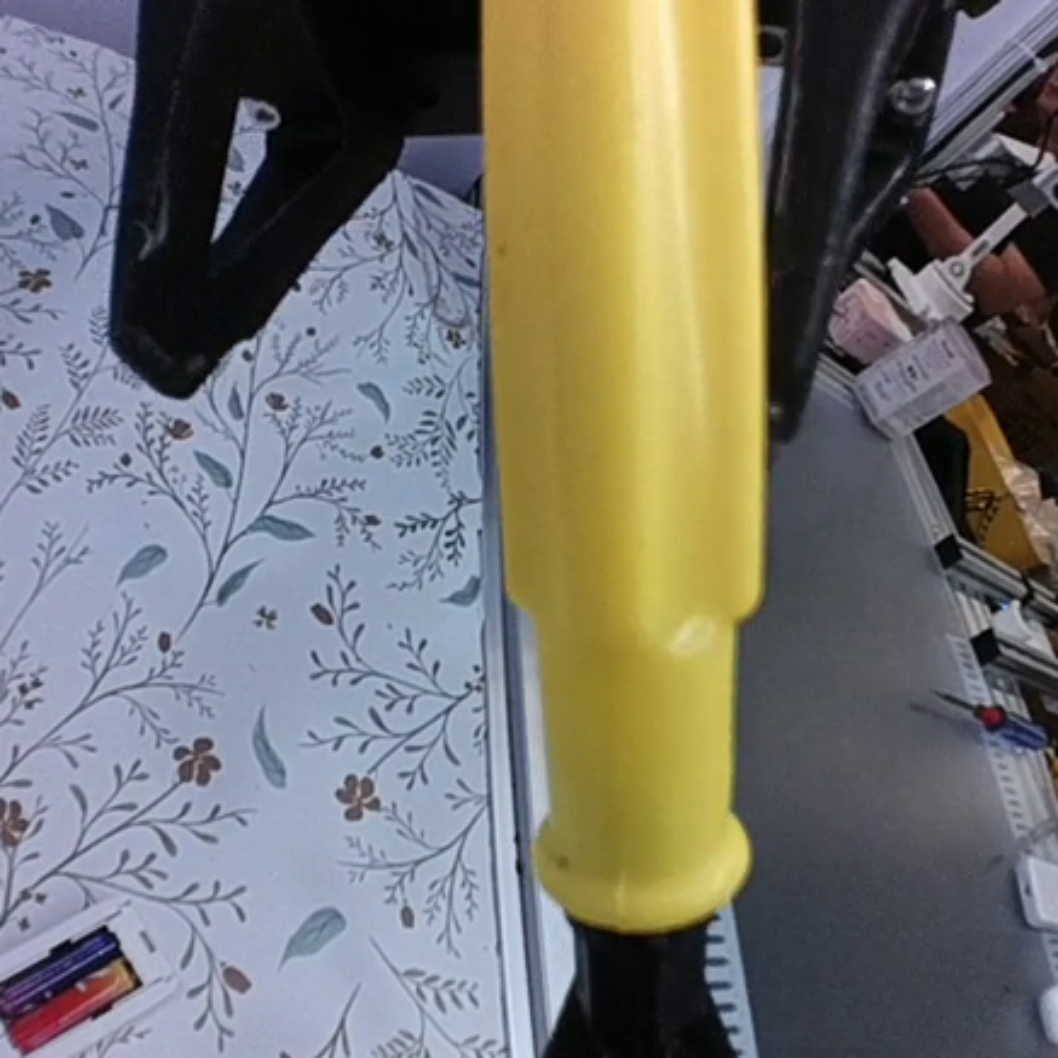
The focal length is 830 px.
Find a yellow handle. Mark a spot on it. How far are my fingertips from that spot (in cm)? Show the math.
Where the fingertips would meet: pixel (635, 989), depth ≈ 9.4 cm
Yellow handle: pixel (621, 102), depth ≈ 4.4 cm
Ahead = object depth - fingertip depth = 4.4 - 9.4 = -5.0 cm
Right of the fingertips ≈ -0.1 cm
Down from the fingertips ≈ -7.9 cm
Distance = sqrt(ahead^2 + right^2 + down^2) = sqrt((-5.0)^2 + (-0.1)^2 + (-7.9)^2) = 9.3 cm
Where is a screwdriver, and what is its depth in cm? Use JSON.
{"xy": [996, 720], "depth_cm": 64.0}
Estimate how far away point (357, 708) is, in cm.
31.5
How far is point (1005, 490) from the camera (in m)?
1.182
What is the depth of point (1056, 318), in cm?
387.1
